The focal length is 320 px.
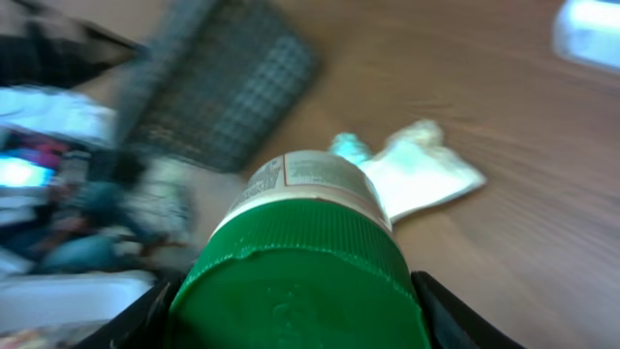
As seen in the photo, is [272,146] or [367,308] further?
[272,146]

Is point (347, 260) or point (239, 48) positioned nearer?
point (347, 260)

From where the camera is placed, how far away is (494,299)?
0.319m

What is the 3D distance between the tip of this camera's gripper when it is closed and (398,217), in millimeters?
328

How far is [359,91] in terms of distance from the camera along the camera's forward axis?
1.921 feet

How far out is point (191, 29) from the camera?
493mm

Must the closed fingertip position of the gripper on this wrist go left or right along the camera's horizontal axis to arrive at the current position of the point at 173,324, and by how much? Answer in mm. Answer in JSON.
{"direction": "left", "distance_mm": 32}

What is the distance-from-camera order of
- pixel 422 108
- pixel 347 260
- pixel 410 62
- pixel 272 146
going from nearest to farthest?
pixel 347 260
pixel 422 108
pixel 410 62
pixel 272 146

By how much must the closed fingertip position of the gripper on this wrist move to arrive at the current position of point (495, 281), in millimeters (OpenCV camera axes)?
(196, 78, 230)

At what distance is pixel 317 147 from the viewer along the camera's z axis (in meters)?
0.602

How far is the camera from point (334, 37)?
2.358 feet

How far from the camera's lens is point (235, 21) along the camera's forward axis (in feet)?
1.718

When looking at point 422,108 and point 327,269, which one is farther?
point 422,108

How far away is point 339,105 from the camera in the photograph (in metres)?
0.609

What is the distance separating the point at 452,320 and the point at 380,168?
0.392 meters

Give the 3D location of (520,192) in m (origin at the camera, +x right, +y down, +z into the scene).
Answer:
(0.234, 0.021, 0.342)

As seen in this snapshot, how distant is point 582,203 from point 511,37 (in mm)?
247

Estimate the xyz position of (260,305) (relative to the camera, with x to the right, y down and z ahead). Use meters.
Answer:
(-0.011, 0.031, 0.073)

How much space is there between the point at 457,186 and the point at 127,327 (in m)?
0.364

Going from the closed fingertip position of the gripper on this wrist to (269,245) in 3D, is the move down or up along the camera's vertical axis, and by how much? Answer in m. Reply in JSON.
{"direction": "up", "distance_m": 0.019}

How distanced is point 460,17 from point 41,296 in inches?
28.22

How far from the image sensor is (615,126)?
1.018ft

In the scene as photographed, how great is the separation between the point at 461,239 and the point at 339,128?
0.296 metres

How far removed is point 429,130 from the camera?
1.475 ft

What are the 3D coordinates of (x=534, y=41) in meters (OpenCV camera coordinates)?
(0.292, -0.170, 0.400)

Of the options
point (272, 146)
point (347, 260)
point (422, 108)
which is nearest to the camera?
point (347, 260)

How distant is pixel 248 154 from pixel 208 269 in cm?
66.0
